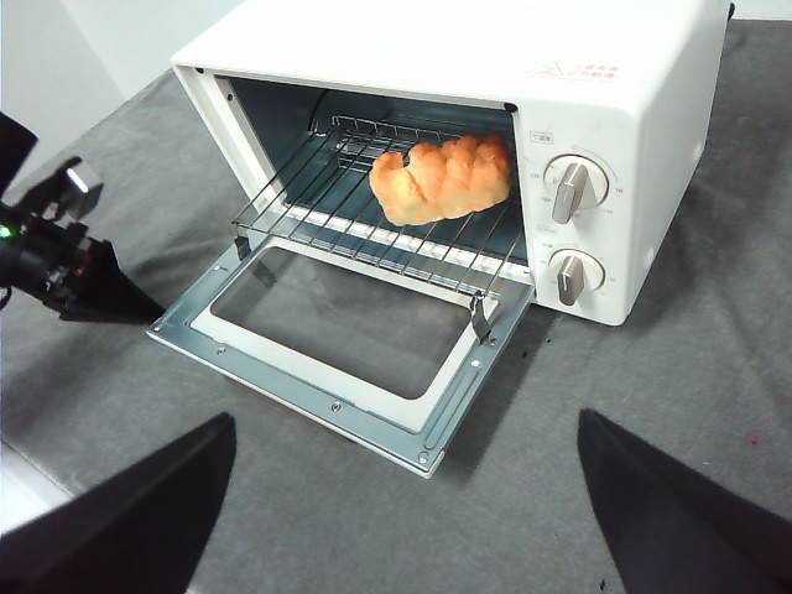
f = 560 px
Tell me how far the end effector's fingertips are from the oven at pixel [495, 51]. 27.2 cm
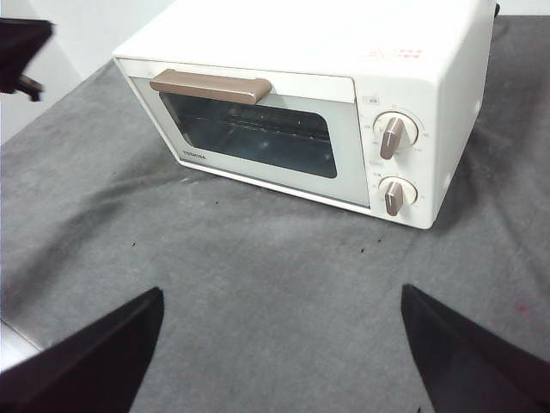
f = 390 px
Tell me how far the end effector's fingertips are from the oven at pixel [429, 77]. 21.7 cm
